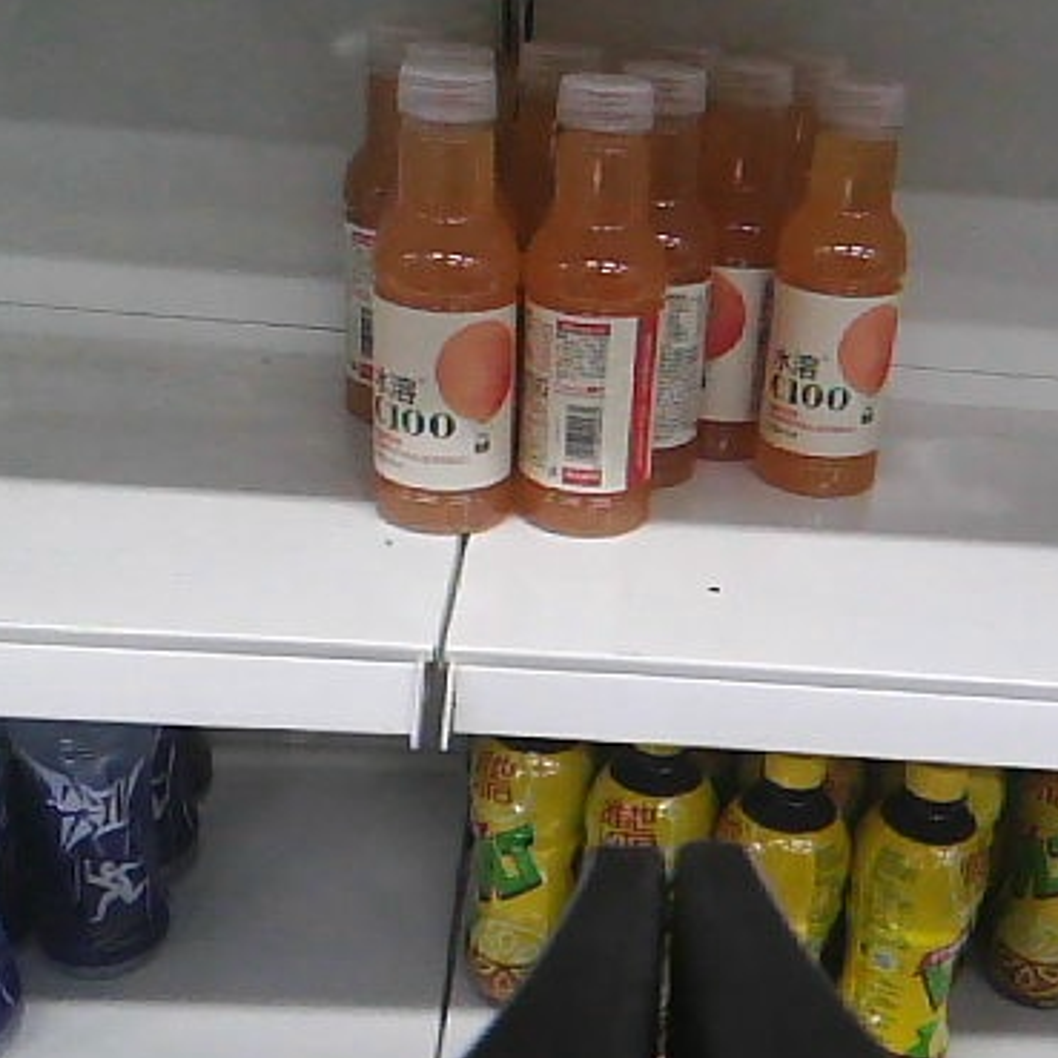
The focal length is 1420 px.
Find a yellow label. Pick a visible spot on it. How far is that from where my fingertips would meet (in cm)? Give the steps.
Where the fingertips would meet: pixel (671, 944), depth ≈ 12.0 cm
Yellow label: pixel (913, 898), depth ≈ 68.8 cm
Ahead = object depth - fingertip depth = 68.8 - 12.0 = 56.8 cm
Right of the fingertips ≈ 11.7 cm
Down from the fingertips ≈ 12.0 cm
Distance = √(ahead² + right² + down²) = √(56.8² + 11.7² + 12.0²) = 59.2 cm
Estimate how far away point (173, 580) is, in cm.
58.3
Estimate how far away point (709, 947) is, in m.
0.10
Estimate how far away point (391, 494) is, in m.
0.64
